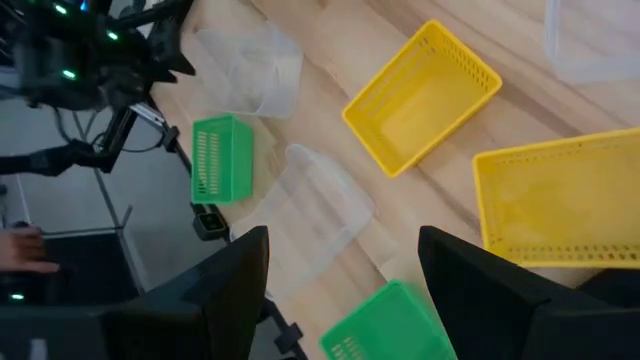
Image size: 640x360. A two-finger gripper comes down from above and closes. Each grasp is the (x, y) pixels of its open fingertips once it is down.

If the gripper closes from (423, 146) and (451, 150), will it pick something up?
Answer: No

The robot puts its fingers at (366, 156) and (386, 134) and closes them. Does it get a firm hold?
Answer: Yes

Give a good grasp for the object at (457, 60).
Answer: [[350, 99], [397, 100]]

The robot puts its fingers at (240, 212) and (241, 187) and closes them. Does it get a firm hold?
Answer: No

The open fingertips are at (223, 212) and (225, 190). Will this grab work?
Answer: Yes

